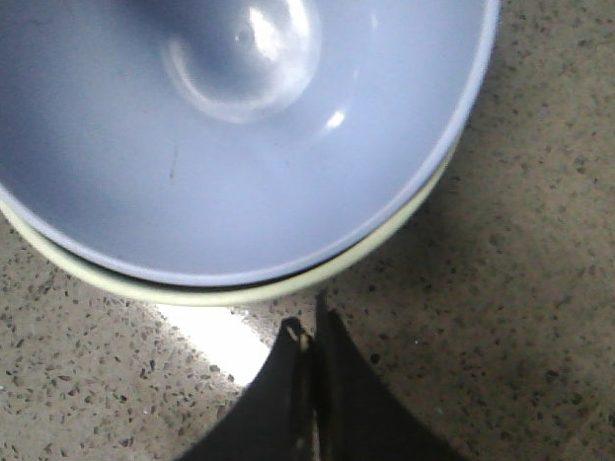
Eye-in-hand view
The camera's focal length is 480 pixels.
**Question:** Estimate depth: pixel (158, 274). A rough figure will do. Don't use digits.
**Answer:** Twelve centimetres.

**Question:** Say whether pixel (228, 70) sits closer to the lens than pixel (456, 63) does.
**Answer:** No.

**Question:** how much further back is pixel (566, 12) compared to pixel (442, 148)
A rough figure will do. Don't use digits.
**Answer:** Seven centimetres.

**Question:** camera to pixel (199, 24) distance pls
A rough figure will do. Don't use digits.
**Answer:** Sixteen centimetres.

**Question:** Straight-line distance, pixel (158, 274) to pixel (566, 12)? A rough figure will do. Don't use digits.
**Answer:** Seventeen centimetres.

**Question:** How far away does pixel (590, 309) sit from the point where this was shot? A rough figure will do. Don't use digits.
**Answer:** Sixteen centimetres.

